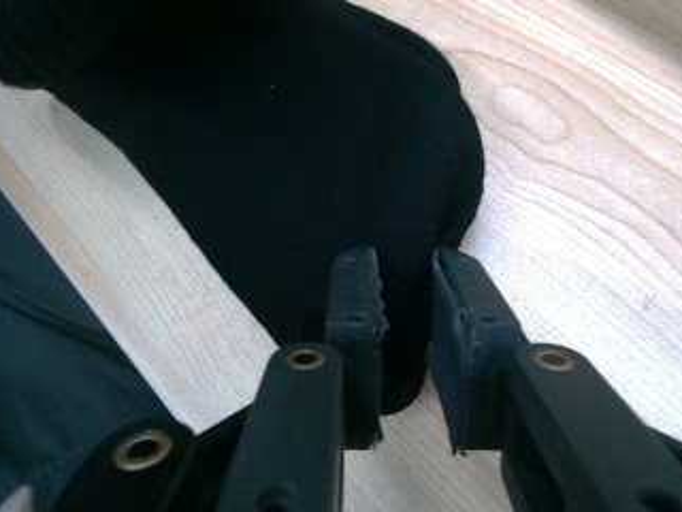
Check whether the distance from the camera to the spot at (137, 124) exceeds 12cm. yes
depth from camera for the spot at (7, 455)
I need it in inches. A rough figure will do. 8in
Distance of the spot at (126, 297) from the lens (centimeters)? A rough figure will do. 14cm
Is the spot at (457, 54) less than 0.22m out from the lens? yes
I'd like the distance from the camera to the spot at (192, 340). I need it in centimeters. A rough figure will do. 14cm
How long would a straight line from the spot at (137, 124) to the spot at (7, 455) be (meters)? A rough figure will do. 0.15m
